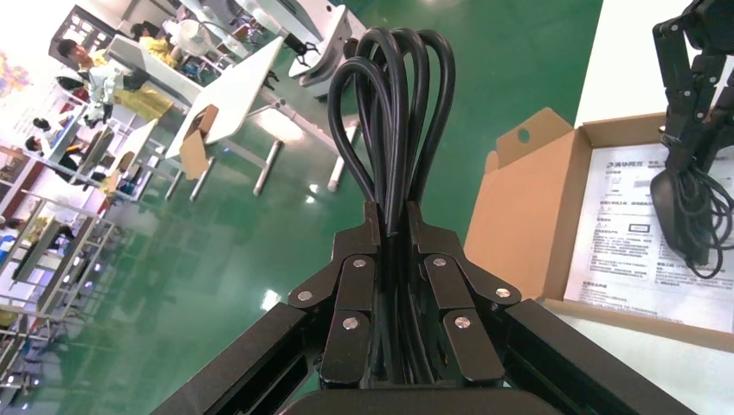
Tell me which of point (x=467, y=65) and point (x=589, y=75) is more distant from the lens.
=> Point (x=467, y=65) is deeper.
How far away does point (x=652, y=294) sit from the point where this was shot?
=> It's about 0.41 metres away.
Find out if point (x=217, y=304) is farther than 7 metres from the camera
Answer yes or no.
=> no
How far into the scene is point (x=325, y=210), counting from the camera?
=> Looks like 2.39 metres.
Please tell me the depth of point (x=493, y=47) as seen from the camera.
=> Close to 2.04 metres.
Depth of point (x=293, y=220) from the viewer?
=> Roughly 2.54 metres.
If you stretched a string from point (x=652, y=294) straight to point (x=467, y=65), how long would it be?
=> About 1.95 metres apart.
